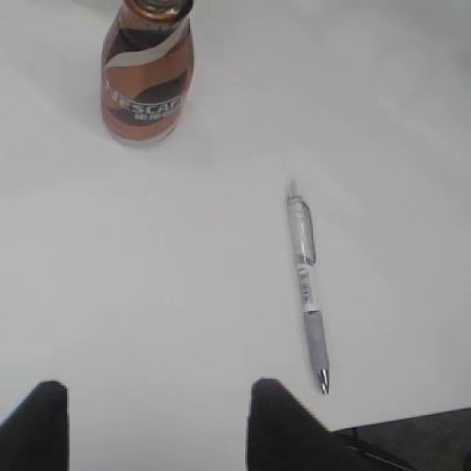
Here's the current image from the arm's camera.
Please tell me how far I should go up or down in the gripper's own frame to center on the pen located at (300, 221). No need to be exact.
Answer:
It's 2in down.
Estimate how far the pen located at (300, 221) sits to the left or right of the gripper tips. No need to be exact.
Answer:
Around 4in right.
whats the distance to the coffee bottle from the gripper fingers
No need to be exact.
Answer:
Roughly 10in.
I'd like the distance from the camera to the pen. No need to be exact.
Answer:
Roughly 16in from the viewpoint.
